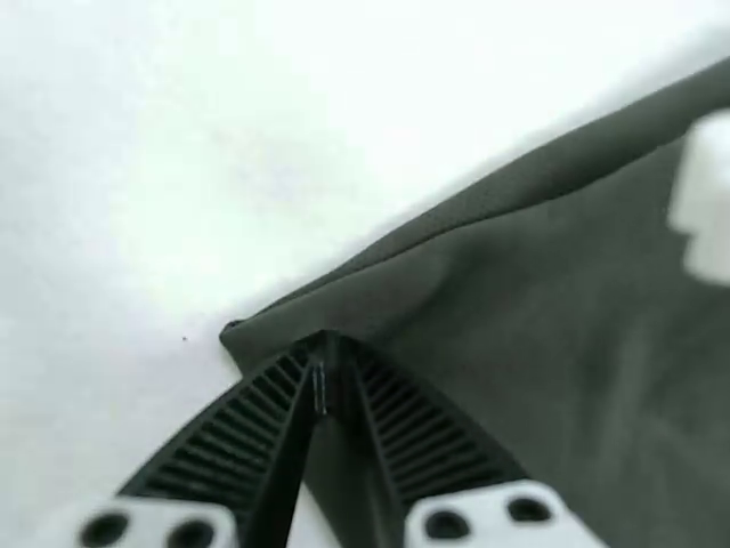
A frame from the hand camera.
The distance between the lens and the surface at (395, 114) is 0.12m.
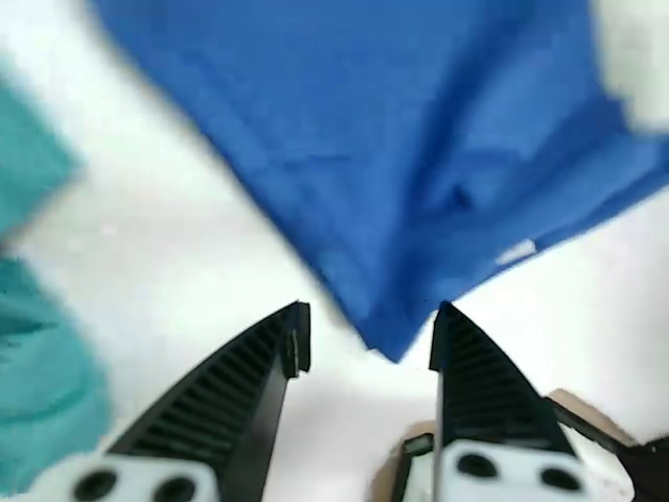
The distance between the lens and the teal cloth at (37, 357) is 0.16m.
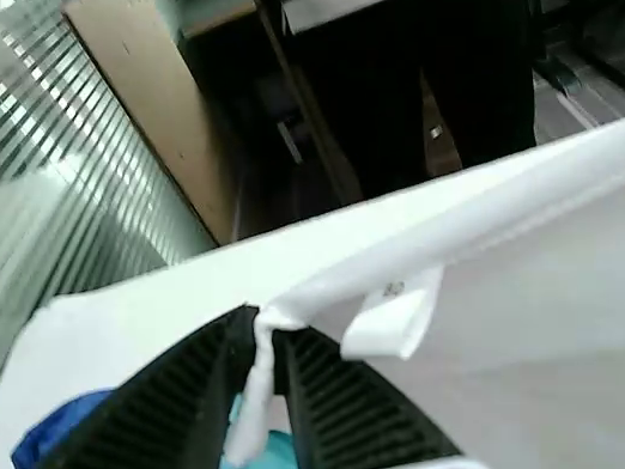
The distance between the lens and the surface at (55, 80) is 1.01m.
